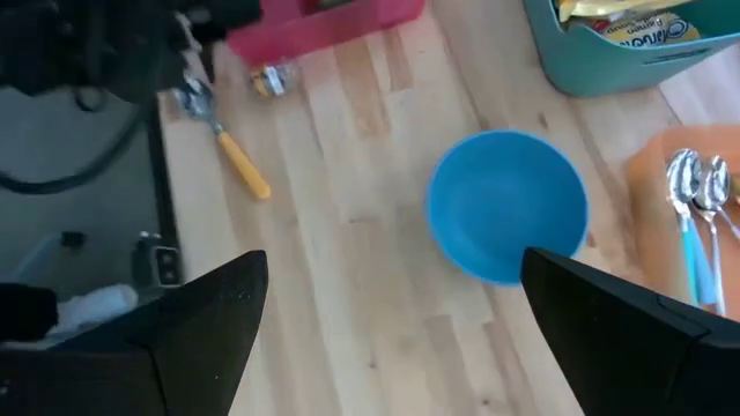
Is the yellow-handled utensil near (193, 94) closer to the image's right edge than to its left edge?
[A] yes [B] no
[B]
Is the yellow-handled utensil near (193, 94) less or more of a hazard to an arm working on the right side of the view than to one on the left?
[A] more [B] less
[B]
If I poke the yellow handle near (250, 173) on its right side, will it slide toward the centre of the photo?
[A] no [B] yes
[A]
